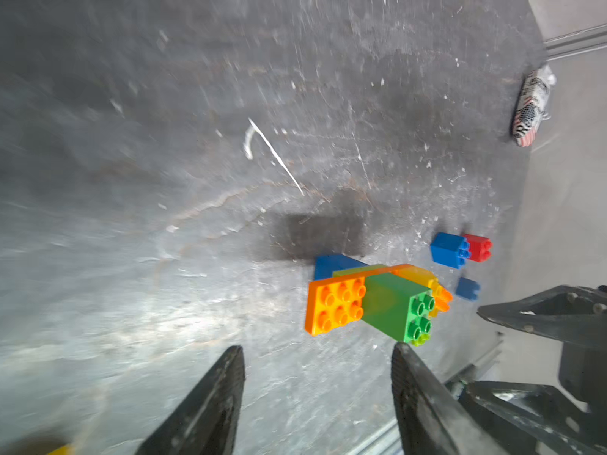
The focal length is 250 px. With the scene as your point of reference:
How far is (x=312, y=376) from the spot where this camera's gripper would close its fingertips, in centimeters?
19.1

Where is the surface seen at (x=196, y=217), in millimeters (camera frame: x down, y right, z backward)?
(-6, -70, -171)

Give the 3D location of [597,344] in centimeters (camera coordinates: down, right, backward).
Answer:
(6.4, 17.2, -14.2)

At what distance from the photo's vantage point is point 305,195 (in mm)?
220

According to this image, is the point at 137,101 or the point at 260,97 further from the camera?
the point at 260,97

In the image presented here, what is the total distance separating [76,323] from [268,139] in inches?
6.04

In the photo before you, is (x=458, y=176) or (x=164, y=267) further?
(x=458, y=176)

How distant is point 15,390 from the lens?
137mm

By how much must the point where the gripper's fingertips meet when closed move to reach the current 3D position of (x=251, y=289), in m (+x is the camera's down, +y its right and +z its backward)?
(-0.001, -0.045, -0.108)

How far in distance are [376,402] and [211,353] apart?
26.1 cm

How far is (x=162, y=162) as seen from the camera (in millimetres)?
155

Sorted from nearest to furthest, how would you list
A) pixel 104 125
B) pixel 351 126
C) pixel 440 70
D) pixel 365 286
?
pixel 104 125 → pixel 365 286 → pixel 351 126 → pixel 440 70

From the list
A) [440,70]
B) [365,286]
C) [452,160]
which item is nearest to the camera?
[365,286]

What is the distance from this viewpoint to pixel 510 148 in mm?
515

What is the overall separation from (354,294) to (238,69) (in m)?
0.17

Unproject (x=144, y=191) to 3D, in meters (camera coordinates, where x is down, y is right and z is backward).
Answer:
(-0.020, -0.092, -0.153)

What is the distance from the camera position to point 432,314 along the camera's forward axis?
19.4cm

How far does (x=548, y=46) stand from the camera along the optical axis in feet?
1.90

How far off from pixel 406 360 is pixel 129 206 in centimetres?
15.7

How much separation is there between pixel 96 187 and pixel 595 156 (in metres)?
0.92

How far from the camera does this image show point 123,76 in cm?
13.8

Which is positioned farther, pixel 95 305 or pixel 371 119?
pixel 371 119

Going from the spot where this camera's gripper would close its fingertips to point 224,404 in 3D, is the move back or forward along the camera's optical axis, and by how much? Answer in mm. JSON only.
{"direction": "back", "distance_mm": 17}

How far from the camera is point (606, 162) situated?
54.7cm

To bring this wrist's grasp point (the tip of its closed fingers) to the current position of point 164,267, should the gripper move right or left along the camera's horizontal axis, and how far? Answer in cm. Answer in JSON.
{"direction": "left", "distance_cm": 9.2}

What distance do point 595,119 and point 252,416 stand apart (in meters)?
0.90

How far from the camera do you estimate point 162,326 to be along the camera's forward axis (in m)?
0.17
